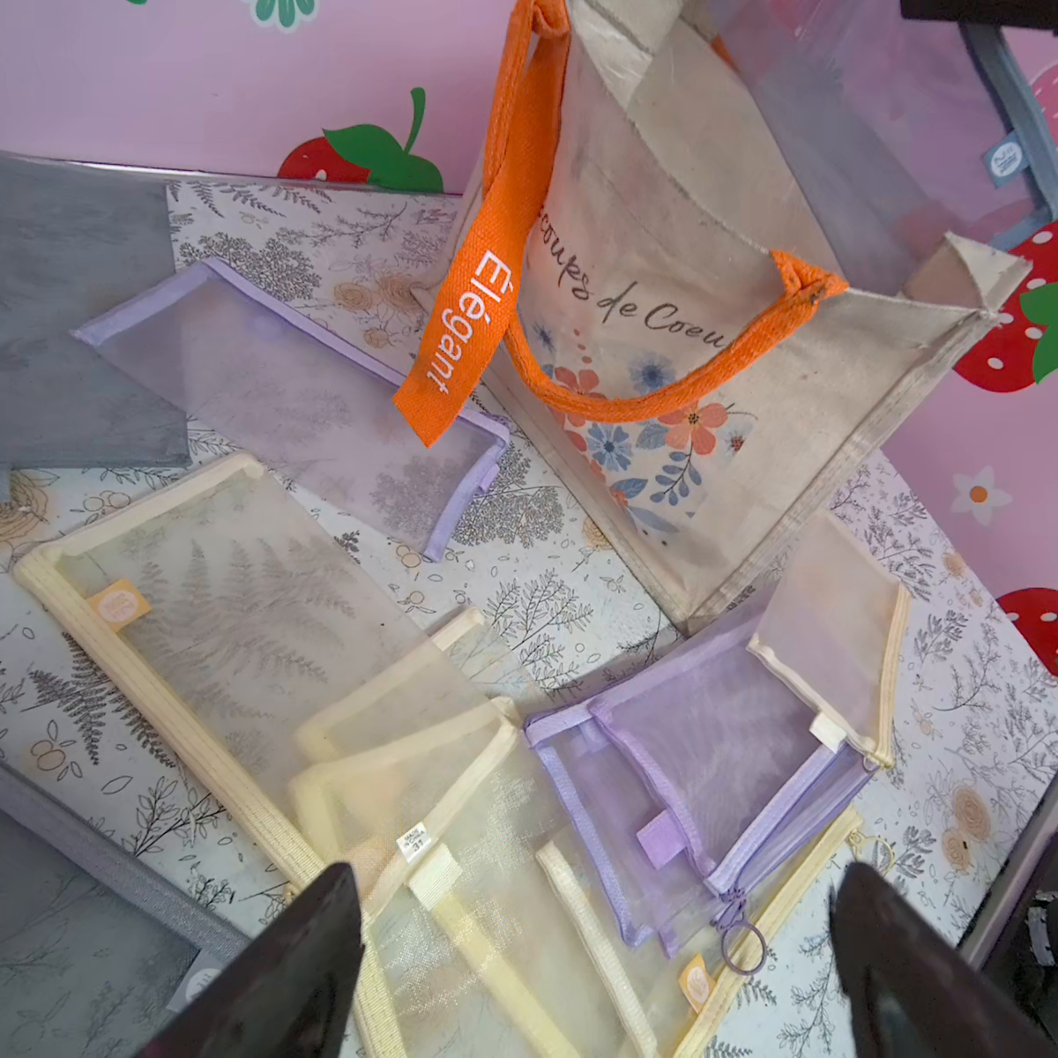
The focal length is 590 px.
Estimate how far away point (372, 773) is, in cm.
30.3
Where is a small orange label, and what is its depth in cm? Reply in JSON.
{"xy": [118, 604], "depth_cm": 28.6}
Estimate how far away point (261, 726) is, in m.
0.292
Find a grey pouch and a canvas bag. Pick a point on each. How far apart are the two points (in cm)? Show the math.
Grey pouch: pixel (36, 244), depth ≈ 36.6 cm
Canvas bag: pixel (700, 428), depth ≈ 33.9 cm
Gap across the image ≈ 42.1 cm
Depth gap = 36.6 - 33.9 = 2.7 cm
Total distance = √(gap across the image² + depth gap²) = √(42.1² + 2.7²) = 42.2 cm
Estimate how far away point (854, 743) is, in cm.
39.8
